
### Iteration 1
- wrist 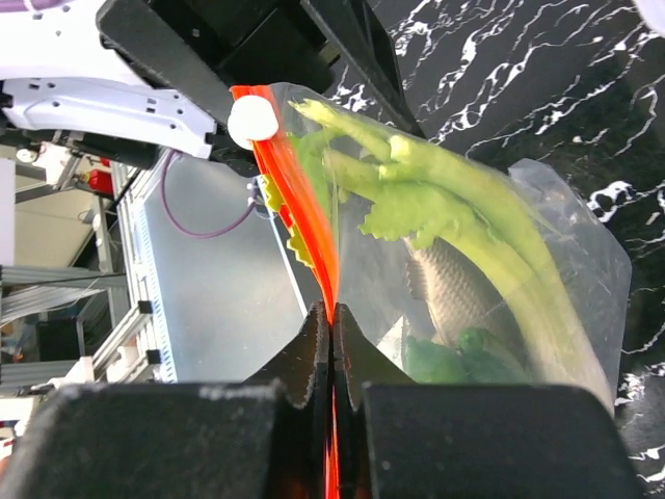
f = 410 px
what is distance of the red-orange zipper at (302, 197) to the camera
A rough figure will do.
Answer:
about 5 inches

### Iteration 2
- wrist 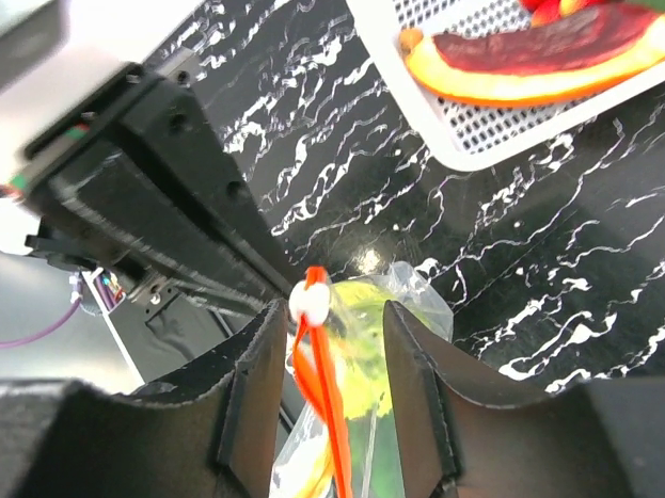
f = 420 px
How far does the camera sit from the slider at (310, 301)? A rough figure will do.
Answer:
about 6 inches
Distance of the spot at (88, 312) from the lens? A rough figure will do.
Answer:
about 22 inches

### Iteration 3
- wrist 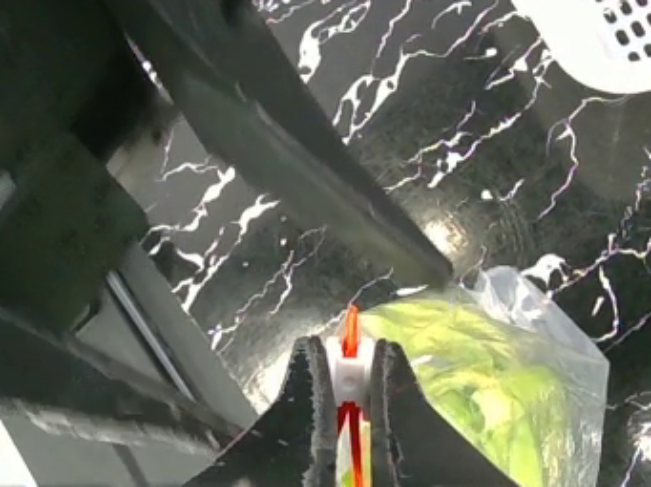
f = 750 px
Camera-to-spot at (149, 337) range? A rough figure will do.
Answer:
about 20 inches
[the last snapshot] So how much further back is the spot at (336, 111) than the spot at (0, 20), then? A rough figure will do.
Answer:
about 14 inches
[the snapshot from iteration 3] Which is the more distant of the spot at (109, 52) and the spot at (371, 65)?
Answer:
the spot at (371, 65)
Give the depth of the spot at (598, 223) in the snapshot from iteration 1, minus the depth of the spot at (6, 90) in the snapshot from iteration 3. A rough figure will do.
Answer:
8 inches
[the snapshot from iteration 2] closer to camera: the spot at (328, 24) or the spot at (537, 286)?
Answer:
the spot at (537, 286)
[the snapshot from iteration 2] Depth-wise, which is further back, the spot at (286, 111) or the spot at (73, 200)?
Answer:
the spot at (286, 111)
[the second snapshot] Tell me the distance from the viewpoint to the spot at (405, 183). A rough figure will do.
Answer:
about 19 inches
